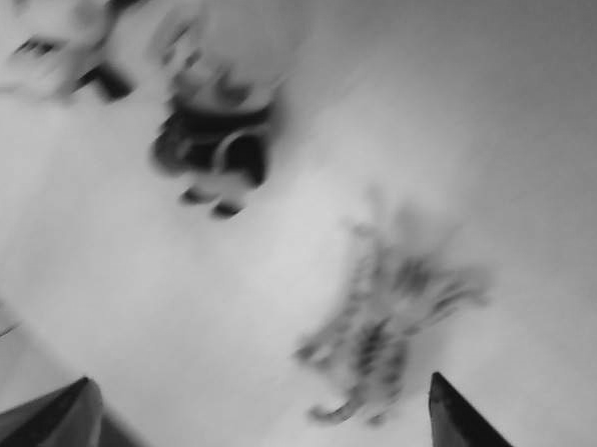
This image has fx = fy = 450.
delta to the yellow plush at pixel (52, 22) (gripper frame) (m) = 0.077 left; 0.055 up; 0.096 forward
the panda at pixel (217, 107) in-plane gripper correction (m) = 0.018 left; 0.038 up
